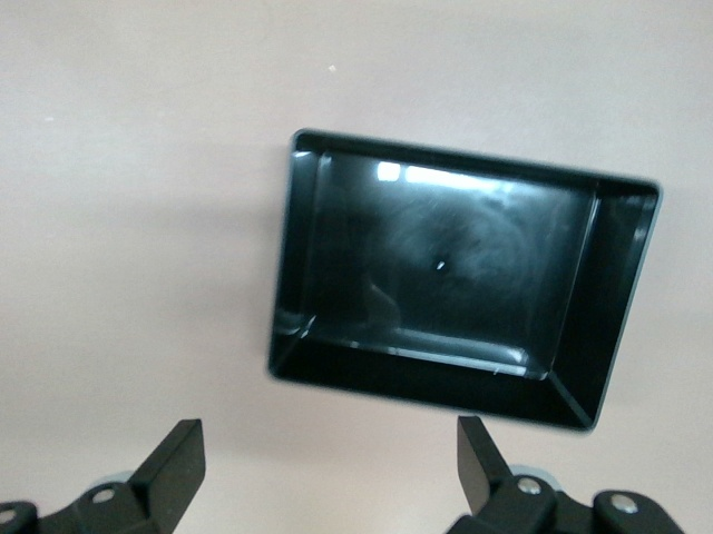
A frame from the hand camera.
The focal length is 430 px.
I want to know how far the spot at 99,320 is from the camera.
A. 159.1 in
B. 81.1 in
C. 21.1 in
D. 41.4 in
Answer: C
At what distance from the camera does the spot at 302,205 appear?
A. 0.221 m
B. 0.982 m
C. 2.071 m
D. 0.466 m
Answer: D
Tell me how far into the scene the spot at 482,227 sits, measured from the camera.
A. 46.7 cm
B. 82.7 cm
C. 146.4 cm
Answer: A
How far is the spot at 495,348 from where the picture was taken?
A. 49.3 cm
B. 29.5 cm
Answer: A
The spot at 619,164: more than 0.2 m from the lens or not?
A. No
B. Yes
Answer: B
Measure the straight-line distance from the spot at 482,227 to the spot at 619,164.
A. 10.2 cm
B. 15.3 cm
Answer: B
